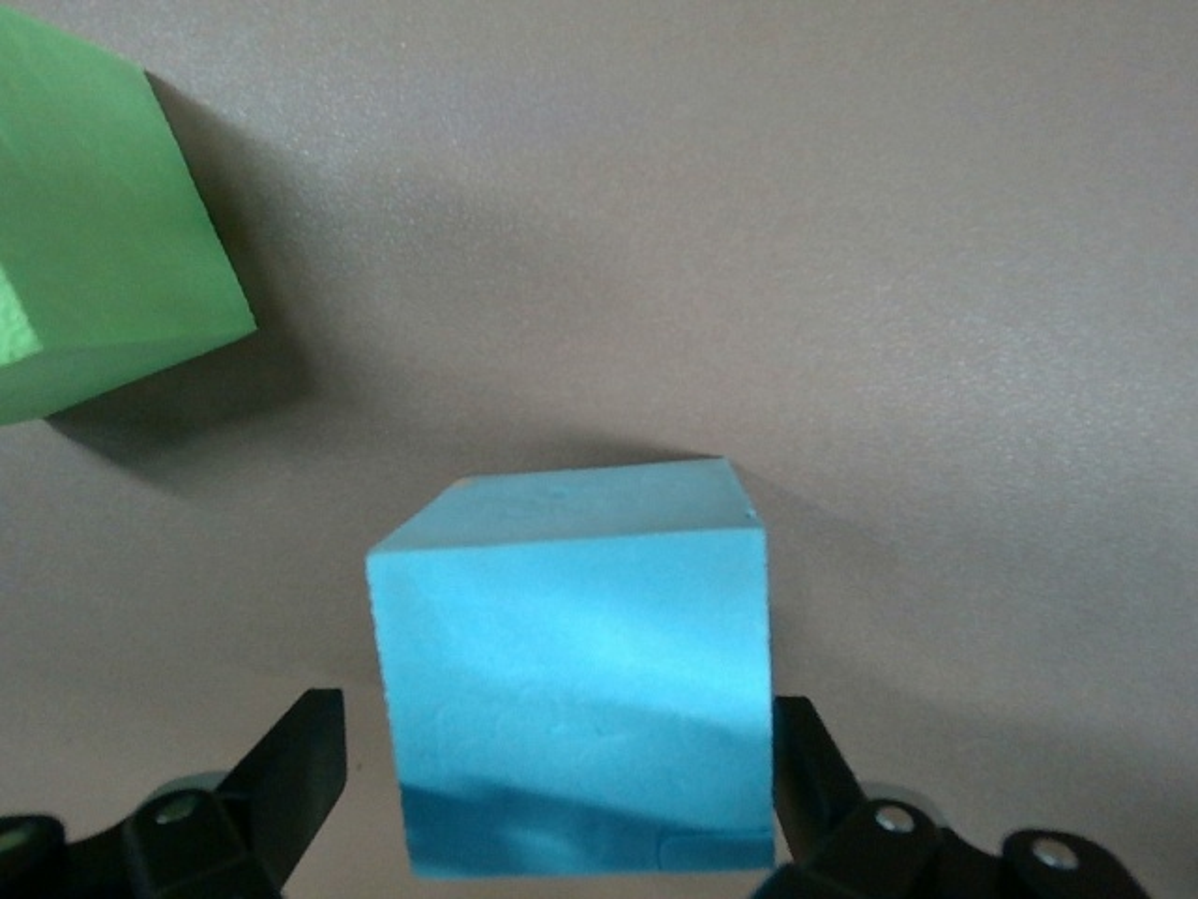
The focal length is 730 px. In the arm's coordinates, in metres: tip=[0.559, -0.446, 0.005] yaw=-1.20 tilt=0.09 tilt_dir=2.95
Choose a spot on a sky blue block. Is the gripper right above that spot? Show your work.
Sky blue block: at (571, 673)
Where the gripper would land: (559, 732)
Gap right in the picture ≈ 0.008 m
Gap up in the picture ≈ 0.038 m
Picture right, in the arm's axes = (cos(yaw), sin(yaw)) = (cos(-1.20), sin(-1.20)) = (0.362, -0.932)
Picture up, in the arm's axes = (-sin(yaw), cos(yaw)) = (0.932, 0.362)
Move = gap right * picture right + gap up * picture up = 0.008 * (0.362, -0.932) + 0.038 * (0.932, 0.362) = (0.038, 0.006) m
Target = tip + move = (0.559, -0.446) + (0.038, 0.006) = (0.597, -0.440) m
Length of the move = sqrt(0.038^2 + 0.006^2) = 0.038 m
Lined up (within 0.02 m)? 0.038 >= 0.02, so no
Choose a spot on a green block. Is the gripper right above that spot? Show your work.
Green block: at (96, 246)
Where the gripper would land: (559, 732)
Gap right in the picture ≈ -0.075 m
Gap up in the picture ≈ 0.105 m
Picture right, in the arm's axes = (cos(yaw), sin(yaw)) = (cos(-1.20), sin(-1.20)) = (0.362, -0.932)
Picture up, in the arm's axes = (-sin(yaw), cos(yaw)) = (0.932, 0.362)
Move = gap right * picture right + gap up * picture up = -0.075 * (0.362, -0.932) + 0.105 * (0.932, 0.362) = (0.071, 0.108) m
Target = tip + move = (0.559, -0.446) + (0.071, 0.108) = (0.630, -0.338) m
Length of the move = sqrt(0.071^2 + 0.108^2) = 0.129 m
Lined up (within 0.02 m)? 0.129 >= 0.02, so no
